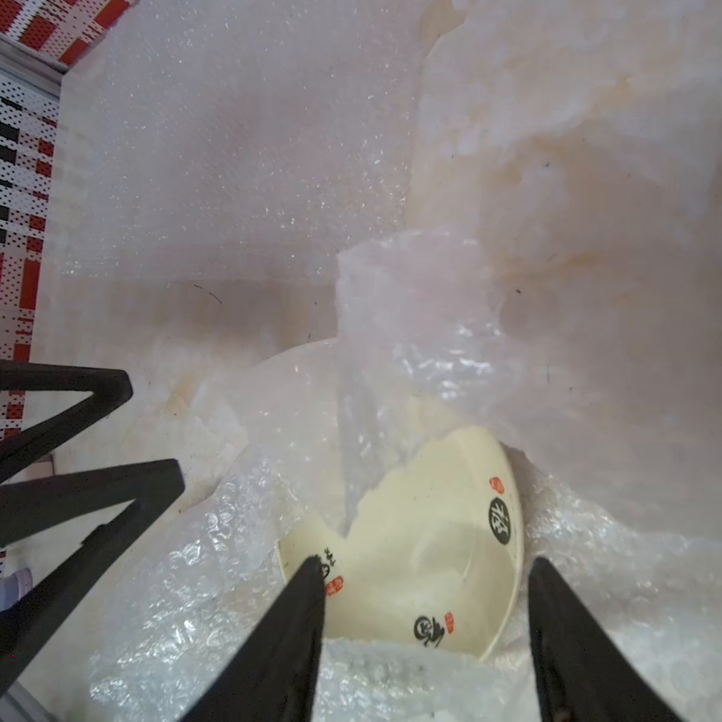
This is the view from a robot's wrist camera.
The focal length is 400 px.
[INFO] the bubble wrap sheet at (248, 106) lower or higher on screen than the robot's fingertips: Higher.
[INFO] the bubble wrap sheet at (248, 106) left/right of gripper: Left.
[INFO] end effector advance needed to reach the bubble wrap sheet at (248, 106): 31.6 cm.
